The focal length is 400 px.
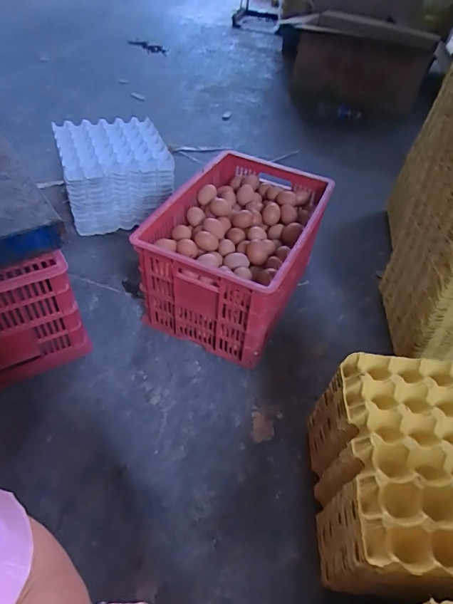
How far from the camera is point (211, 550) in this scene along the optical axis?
2.232 feet

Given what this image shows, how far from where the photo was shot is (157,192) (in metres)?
1.17

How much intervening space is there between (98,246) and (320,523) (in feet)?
3.06

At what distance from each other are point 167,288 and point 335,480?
49.6 cm

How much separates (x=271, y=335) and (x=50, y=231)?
0.55 m

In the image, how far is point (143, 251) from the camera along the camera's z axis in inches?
32.07

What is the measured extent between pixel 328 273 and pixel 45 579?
1023mm

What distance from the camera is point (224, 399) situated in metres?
0.87

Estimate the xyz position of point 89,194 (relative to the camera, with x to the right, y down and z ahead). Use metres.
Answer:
(-0.382, -0.301, 1.118)

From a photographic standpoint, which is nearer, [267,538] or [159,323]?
[267,538]

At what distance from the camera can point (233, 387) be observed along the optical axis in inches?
35.00

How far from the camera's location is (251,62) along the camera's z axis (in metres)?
2.15

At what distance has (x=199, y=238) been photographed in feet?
2.94

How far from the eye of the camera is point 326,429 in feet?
2.32

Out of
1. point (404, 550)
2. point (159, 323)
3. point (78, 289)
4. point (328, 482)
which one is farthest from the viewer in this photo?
point (78, 289)

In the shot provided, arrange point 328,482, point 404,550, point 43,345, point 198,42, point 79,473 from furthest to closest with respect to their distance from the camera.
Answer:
point 198,42
point 43,345
point 79,473
point 328,482
point 404,550

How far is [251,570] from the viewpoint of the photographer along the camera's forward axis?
2.168 feet

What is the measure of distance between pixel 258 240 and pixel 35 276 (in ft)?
1.50

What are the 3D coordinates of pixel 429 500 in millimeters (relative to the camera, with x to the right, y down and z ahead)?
(269, 262, 530)

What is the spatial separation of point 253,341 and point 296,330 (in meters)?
0.18

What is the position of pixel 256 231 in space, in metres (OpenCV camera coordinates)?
(0.070, -0.164, 0.931)

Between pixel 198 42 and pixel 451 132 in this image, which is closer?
pixel 451 132
